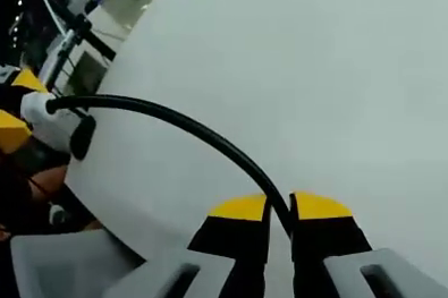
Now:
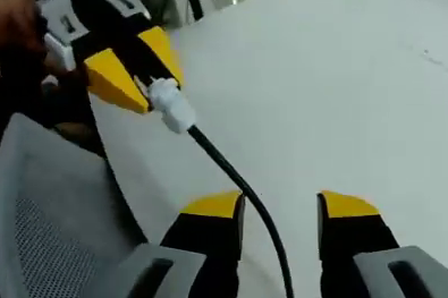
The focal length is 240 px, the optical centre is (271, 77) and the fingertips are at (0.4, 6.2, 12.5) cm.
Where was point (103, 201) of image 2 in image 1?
[120, 265]
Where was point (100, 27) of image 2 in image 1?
out of view
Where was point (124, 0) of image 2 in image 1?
[2, 74]
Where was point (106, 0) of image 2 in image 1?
out of view
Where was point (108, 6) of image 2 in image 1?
out of view
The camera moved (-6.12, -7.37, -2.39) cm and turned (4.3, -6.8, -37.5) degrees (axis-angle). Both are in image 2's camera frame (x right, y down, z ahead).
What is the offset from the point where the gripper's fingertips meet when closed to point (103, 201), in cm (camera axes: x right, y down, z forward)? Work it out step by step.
Match in image 1: (120, 265)
Lens distortion: too large to triangulate
Depth by eye ~ 22.4 cm
Right of the camera ~ -21.8 cm
Down from the camera ~ 16.1 cm
From the fingertips = (right, down, depth) - fingertips = (-21.8, 16.1, 22.4) - (0.4, 6.2, 12.5) = (-22.2, 9.9, 9.9) cm
Between the fingers? no
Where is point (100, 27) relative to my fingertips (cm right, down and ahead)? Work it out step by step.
Match in image 1: out of view, so can't triangulate
Depth by eye ~ 16.2 cm
Right of the camera ~ -14.4 cm
Down from the camera ~ -4.2 cm
From the fingertips = (right, down, depth) - fingertips = (-14.4, -4.2, 16.2) - (0.4, 6.2, 12.5) = (-14.8, -10.4, 3.7) cm
Between the fingers? no
